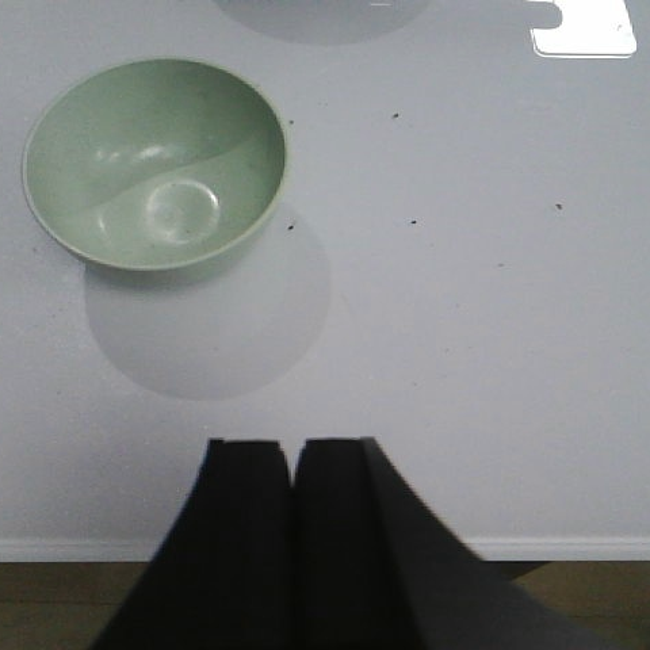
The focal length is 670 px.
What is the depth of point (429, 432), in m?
0.34
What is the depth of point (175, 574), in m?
0.08
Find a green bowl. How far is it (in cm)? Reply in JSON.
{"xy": [153, 163], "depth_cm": 41.3}
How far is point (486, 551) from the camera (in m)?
0.31
